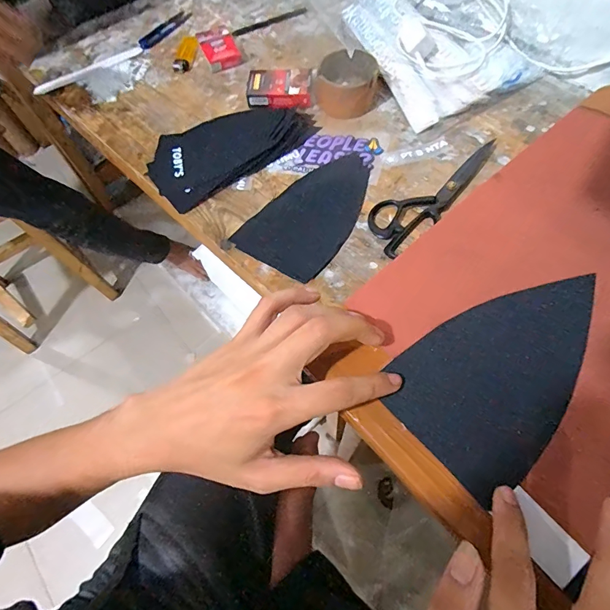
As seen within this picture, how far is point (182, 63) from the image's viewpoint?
63.5cm

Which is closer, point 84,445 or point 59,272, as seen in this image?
point 84,445

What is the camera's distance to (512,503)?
0.744ft

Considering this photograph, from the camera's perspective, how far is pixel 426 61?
1.907ft

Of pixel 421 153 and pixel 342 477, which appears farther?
pixel 421 153

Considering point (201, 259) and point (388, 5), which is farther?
point (201, 259)

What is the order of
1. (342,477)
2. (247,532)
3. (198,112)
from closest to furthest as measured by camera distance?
(342,477) → (247,532) → (198,112)

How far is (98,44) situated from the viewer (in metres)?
0.674

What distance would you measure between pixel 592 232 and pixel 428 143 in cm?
29.4

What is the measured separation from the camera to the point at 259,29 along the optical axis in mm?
677

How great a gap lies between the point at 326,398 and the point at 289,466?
52 millimetres

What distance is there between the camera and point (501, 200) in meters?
0.322

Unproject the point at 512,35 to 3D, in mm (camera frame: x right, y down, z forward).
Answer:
(303, -394, 592)

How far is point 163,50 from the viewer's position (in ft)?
2.182

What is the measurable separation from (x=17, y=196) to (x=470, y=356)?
1278 millimetres

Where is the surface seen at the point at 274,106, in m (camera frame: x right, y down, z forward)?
(-0.044, -0.285, 0.581)

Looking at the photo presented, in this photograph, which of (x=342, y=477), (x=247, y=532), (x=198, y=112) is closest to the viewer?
(x=342, y=477)

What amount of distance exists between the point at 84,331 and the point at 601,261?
1.368 metres

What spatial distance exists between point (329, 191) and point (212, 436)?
0.367 metres

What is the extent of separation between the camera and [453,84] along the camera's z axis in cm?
56.8

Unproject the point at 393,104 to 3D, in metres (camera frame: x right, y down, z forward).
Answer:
(0.127, -0.288, 0.582)

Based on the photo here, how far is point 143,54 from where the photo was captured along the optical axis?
2.161ft

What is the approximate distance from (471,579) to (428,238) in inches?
8.63
